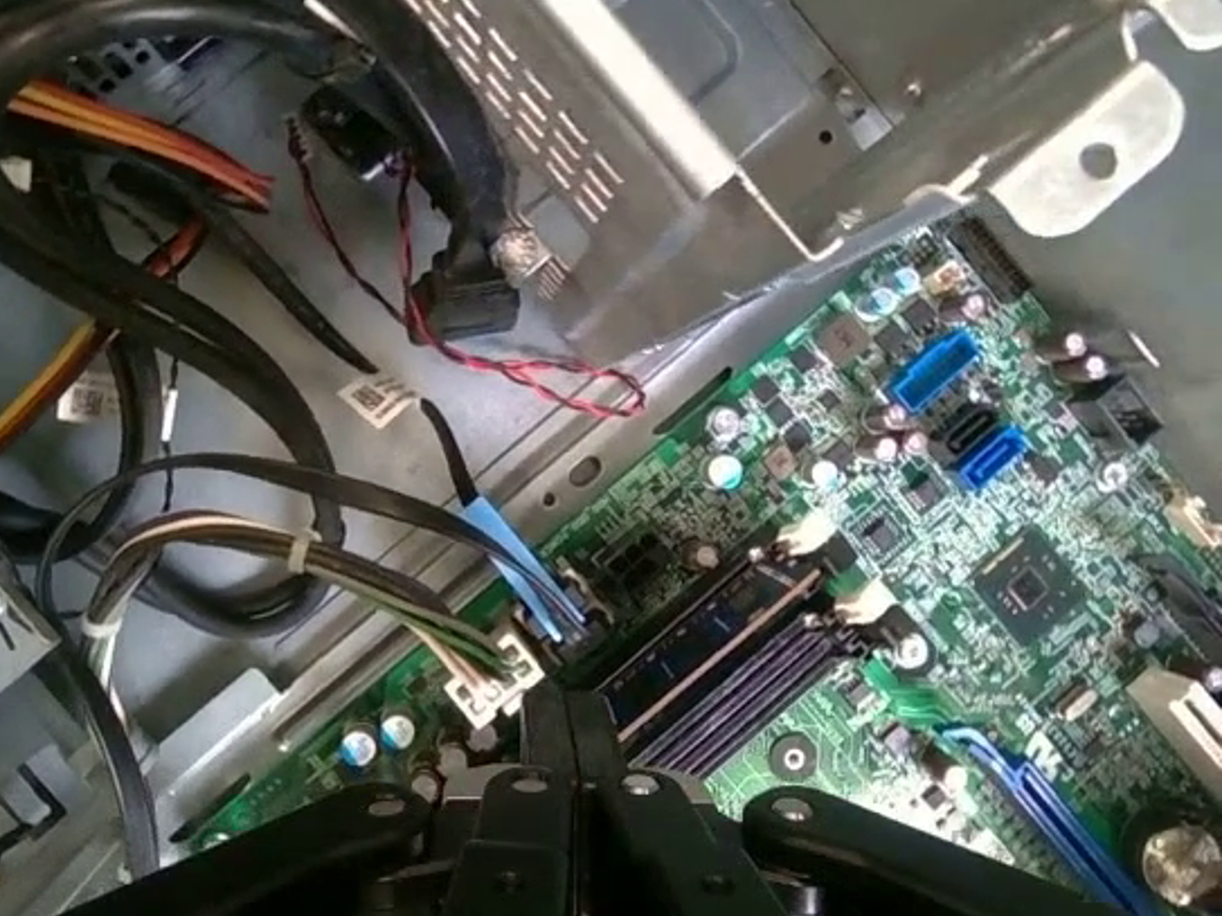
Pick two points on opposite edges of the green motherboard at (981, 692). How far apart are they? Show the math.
Real size ~ 15.6 cm
Opposite edges: (717, 387), (1129, 863)
Size in pixels = sqrt((1129 - 717)**2 + (863 - 387)**2) = 630 px
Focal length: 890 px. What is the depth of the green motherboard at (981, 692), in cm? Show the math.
Depth = focal length * real size / size in pixels = 890 * 15.6 / 630 = 22.0 cm
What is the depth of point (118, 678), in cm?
22.3
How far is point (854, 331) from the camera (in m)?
0.212
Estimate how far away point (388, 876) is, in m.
0.100
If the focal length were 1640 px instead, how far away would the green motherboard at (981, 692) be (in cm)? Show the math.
Depth = focal length * real size / size in pixels = 1640 * 15.6 / 630 = 40.6 cm
